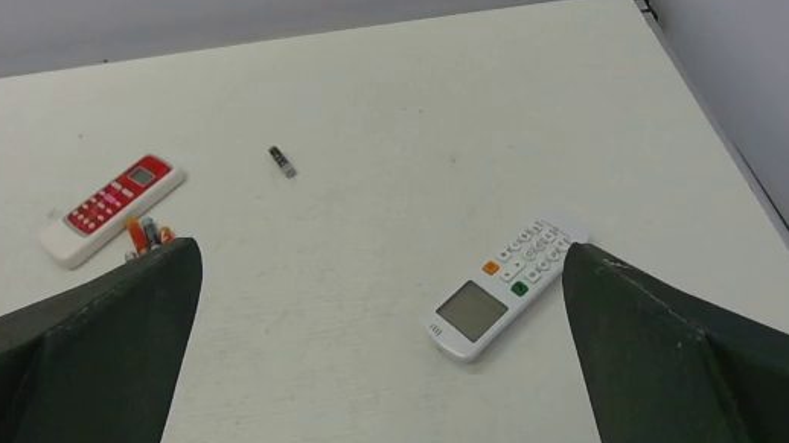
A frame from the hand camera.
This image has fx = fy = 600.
Give the horizontal offset in the image from the fingertips to the remote control near [524, 267]. Answer in millimeters.
=> Right 99 mm
How far should I advance the hand so its fingertips are level with the remote control near [524, 267]? Answer in millimeters.
=> ~148 mm
